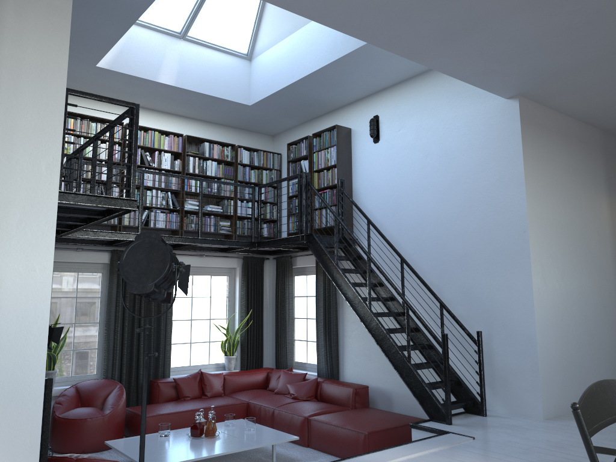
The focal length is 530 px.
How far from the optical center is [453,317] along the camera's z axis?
5.72m

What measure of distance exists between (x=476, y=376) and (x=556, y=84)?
3.18m

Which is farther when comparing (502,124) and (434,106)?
(434,106)

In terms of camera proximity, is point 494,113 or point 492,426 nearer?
point 492,426

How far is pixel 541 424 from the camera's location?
498 cm

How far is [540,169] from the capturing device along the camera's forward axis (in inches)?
228

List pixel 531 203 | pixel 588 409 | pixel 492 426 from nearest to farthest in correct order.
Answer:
pixel 588 409
pixel 492 426
pixel 531 203

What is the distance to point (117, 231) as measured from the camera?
256 inches

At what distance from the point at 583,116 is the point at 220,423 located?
5.68 meters

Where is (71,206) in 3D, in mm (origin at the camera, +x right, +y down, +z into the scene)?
(-2069, -26, 4671)

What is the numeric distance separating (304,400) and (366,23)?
4905 mm

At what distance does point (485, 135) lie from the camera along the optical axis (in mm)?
5973

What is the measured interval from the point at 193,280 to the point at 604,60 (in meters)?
6.12

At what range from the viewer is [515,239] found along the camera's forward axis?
556 cm

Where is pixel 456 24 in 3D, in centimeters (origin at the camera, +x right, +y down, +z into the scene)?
(118, -147, 423)

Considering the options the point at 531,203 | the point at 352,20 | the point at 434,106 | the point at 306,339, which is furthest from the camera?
the point at 306,339

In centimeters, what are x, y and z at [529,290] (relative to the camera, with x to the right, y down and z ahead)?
(224, 82, 540)

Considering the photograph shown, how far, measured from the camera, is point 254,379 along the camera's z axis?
800 centimetres

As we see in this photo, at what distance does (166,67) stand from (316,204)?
281 centimetres

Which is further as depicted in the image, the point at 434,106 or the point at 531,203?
the point at 434,106

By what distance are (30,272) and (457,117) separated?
5053 millimetres

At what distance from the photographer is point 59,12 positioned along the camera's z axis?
2817 mm

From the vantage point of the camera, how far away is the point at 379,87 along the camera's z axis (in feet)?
23.8
